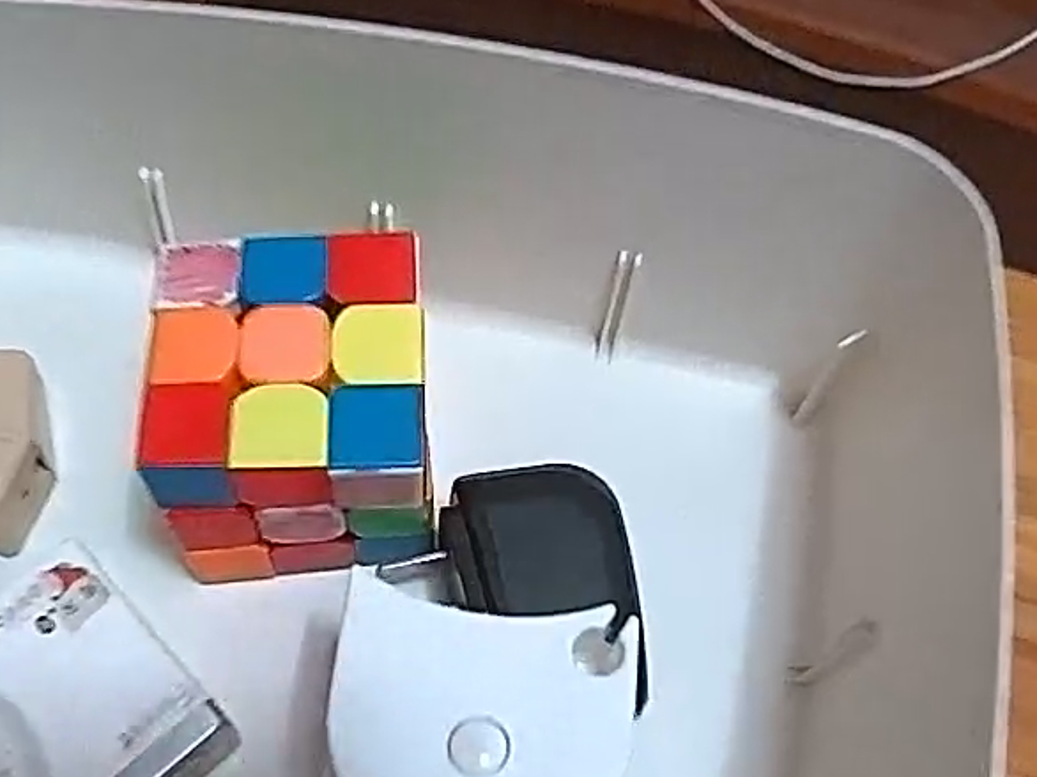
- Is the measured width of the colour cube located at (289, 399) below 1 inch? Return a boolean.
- False
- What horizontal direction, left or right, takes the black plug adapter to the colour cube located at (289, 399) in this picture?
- Left
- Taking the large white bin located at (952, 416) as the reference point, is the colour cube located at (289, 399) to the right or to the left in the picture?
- Left
